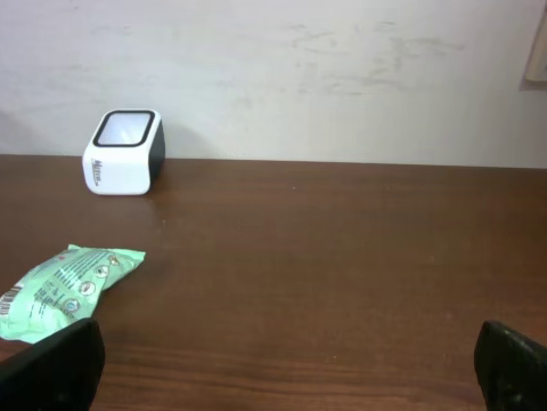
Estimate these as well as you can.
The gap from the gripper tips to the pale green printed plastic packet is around 9.6 in.
